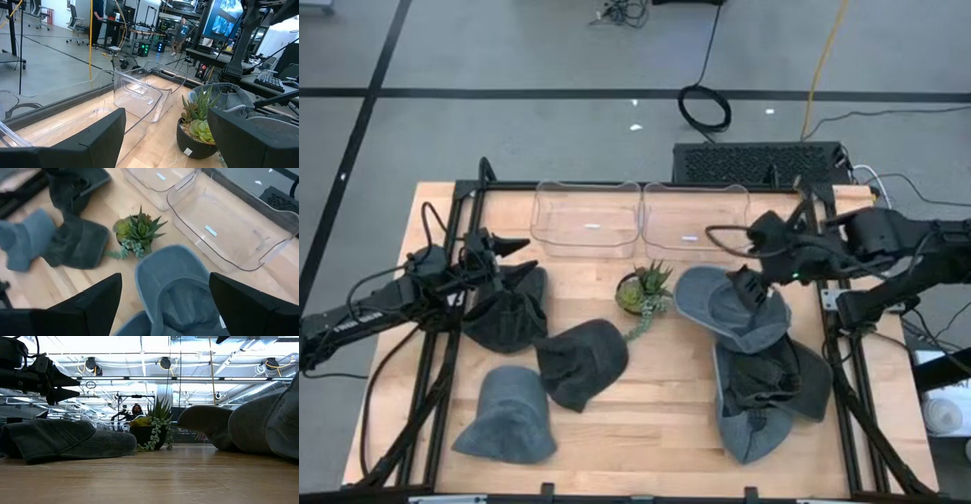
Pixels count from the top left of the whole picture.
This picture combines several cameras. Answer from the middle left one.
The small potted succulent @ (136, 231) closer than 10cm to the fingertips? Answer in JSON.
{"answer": false}
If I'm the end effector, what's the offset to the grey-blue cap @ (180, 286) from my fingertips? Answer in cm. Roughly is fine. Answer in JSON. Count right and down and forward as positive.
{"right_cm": 6, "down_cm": 16, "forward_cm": 23}
